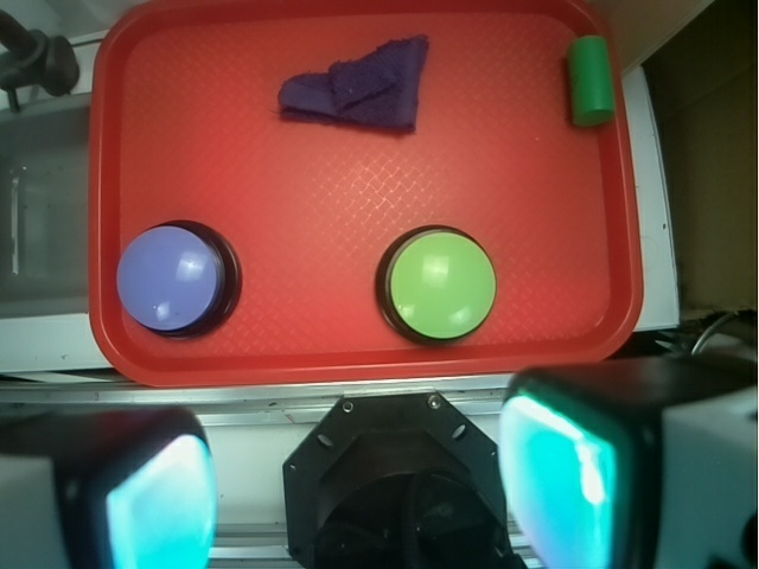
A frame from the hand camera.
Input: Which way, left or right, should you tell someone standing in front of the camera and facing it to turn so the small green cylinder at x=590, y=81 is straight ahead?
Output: left
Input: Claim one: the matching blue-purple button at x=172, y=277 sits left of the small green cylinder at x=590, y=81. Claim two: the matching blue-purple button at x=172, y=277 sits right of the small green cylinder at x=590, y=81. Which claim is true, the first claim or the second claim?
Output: the first claim
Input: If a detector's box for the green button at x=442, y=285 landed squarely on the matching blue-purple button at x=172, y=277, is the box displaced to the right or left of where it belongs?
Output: left
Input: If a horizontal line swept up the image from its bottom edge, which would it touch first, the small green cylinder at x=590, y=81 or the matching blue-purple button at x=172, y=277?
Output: the matching blue-purple button
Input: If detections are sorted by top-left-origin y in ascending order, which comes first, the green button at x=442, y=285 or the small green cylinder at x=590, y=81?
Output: the small green cylinder
